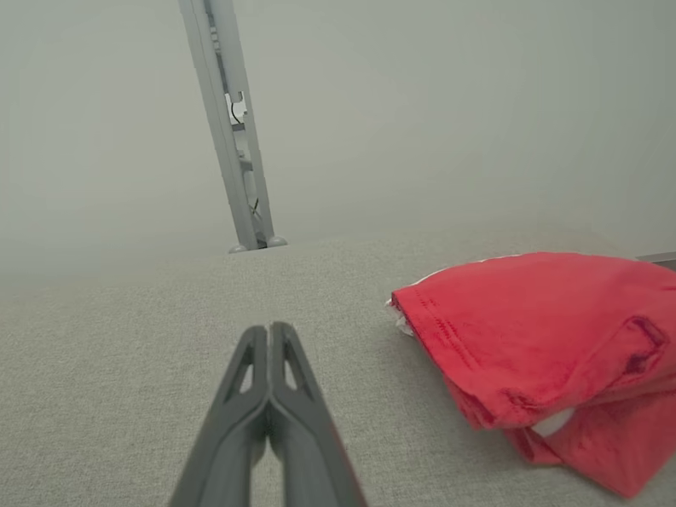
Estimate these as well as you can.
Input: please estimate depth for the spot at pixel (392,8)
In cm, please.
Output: 63.2 centimetres
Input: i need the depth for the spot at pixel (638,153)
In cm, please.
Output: 80.4 centimetres
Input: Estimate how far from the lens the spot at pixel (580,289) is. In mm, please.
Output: 261 millimetres
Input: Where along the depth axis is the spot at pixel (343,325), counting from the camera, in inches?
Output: 13.5 inches
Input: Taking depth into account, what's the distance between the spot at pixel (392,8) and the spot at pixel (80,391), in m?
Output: 0.636 metres
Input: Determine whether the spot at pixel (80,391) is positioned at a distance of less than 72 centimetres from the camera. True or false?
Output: true
